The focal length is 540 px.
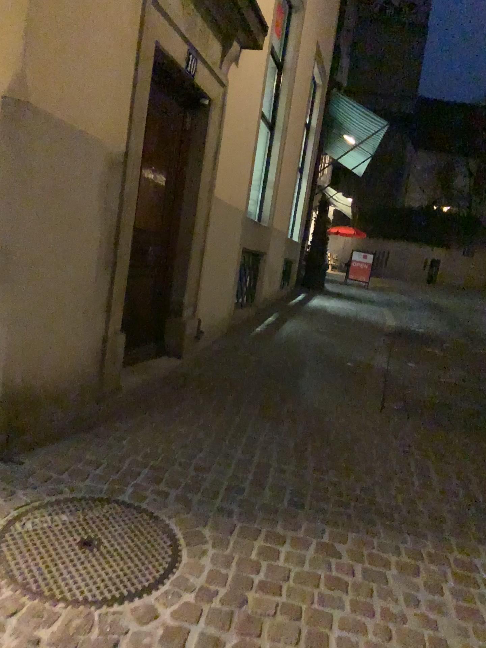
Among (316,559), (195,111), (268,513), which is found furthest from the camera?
(195,111)

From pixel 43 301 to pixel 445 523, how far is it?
89.0 inches

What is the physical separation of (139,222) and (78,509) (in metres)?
2.21

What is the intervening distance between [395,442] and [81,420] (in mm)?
2016

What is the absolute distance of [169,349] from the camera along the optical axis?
15.9 feet

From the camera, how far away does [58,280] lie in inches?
111

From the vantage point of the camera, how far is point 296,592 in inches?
78.1

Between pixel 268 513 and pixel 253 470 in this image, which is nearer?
pixel 268 513

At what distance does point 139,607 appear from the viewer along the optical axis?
5.94 feet

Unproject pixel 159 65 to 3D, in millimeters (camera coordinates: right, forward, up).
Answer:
(-576, 3746, 1750)

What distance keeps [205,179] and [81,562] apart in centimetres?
364

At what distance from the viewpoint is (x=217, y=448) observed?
124 inches

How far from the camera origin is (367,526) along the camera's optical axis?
8.19ft

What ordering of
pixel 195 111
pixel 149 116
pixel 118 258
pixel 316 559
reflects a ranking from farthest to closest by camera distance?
pixel 195 111
pixel 149 116
pixel 118 258
pixel 316 559

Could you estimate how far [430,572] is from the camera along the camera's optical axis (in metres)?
2.20

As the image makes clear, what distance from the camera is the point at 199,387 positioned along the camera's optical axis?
4145 mm

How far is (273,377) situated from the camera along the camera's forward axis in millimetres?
4656

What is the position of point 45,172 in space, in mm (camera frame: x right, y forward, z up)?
(-942, 2576, 694)

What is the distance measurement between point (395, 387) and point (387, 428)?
1.07m

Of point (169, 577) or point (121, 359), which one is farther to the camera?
point (121, 359)

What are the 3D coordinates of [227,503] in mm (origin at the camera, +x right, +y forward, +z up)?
(-68, 2561, -890)

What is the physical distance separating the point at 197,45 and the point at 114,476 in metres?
3.35

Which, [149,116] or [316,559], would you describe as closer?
[316,559]
